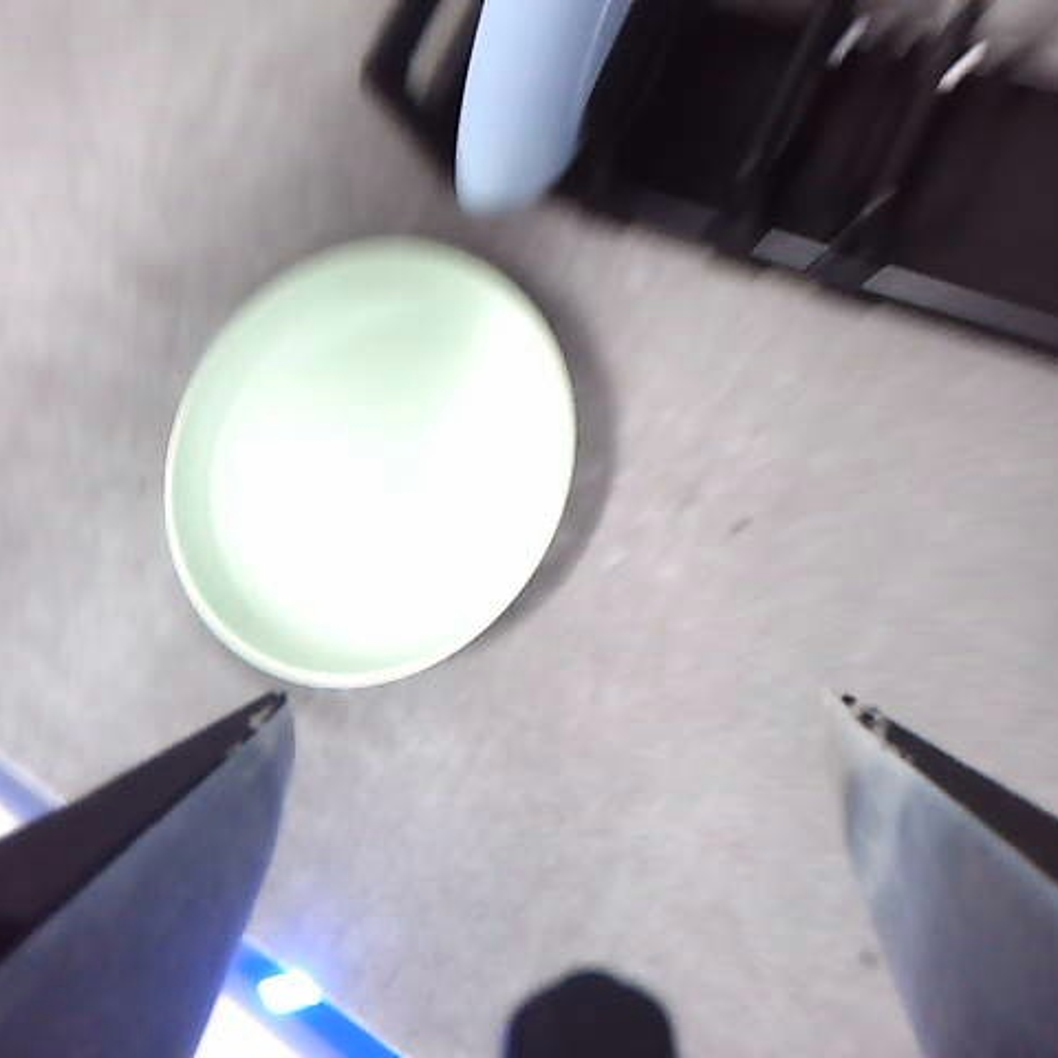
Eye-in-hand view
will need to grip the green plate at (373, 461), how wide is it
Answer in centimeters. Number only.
20.2
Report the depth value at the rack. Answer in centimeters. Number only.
39.7
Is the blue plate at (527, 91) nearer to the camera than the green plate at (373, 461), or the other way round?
blue plate
